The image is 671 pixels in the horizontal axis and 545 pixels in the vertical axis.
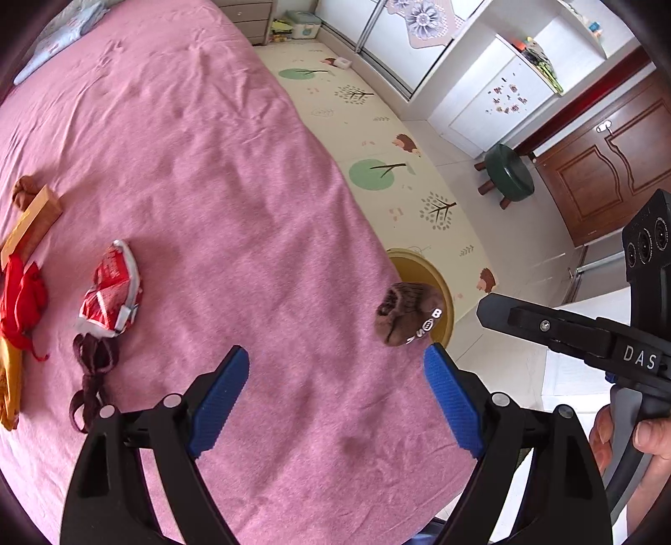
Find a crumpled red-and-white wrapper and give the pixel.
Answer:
[111,289]

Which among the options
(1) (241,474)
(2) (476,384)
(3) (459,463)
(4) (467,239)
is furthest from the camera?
(4) (467,239)

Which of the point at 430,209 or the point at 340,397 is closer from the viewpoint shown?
the point at 340,397

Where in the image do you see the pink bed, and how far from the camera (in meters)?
(210, 167), 0.246 meters

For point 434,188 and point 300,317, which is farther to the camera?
point 434,188

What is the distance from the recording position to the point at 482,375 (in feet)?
3.058

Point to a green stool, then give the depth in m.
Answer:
(506, 172), 1.020 m

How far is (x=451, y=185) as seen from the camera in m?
1.149

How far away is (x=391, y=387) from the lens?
0.239m

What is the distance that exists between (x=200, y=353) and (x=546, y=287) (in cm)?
182.6

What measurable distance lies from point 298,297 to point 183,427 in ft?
0.598

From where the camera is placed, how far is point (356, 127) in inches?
40.78

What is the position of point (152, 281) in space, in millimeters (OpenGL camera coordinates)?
(-173, -2, -199)

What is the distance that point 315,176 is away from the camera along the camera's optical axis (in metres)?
0.289

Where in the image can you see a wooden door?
(607, 159)

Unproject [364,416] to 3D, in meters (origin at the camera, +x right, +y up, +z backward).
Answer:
(0.027, -0.129, -0.220)

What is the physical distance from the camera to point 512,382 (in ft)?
3.233

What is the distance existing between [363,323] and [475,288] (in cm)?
94.4

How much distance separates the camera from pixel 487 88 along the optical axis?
2.746 feet

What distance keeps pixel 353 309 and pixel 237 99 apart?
33.2 centimetres

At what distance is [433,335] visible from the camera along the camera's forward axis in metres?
0.630

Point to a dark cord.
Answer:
(90, 377)
